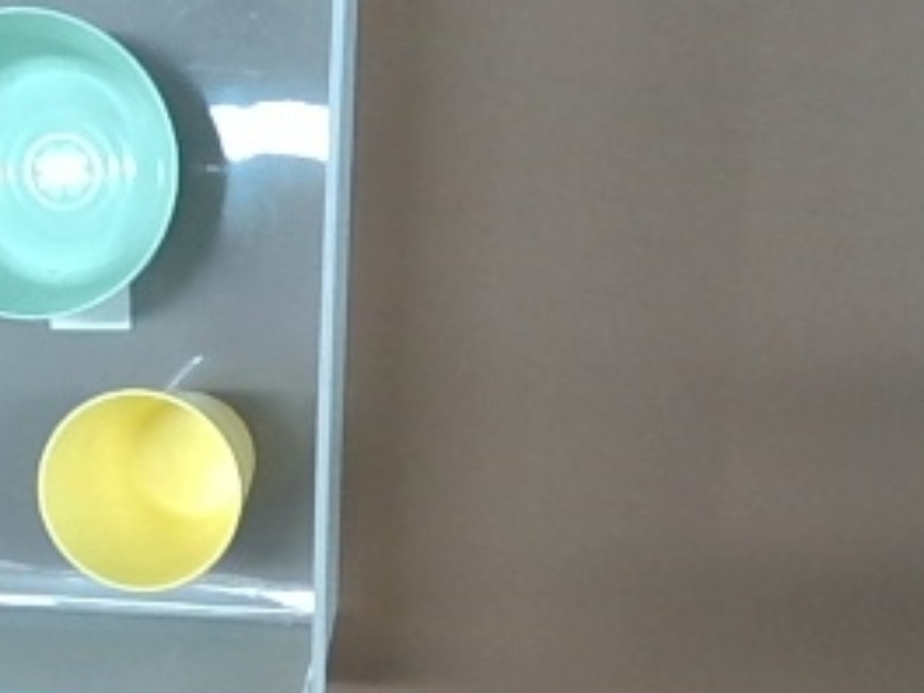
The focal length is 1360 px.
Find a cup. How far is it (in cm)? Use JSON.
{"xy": [26, 138], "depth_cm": 57.2}
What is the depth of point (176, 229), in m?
0.576
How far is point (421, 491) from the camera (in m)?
0.587
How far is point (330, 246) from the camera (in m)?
0.478
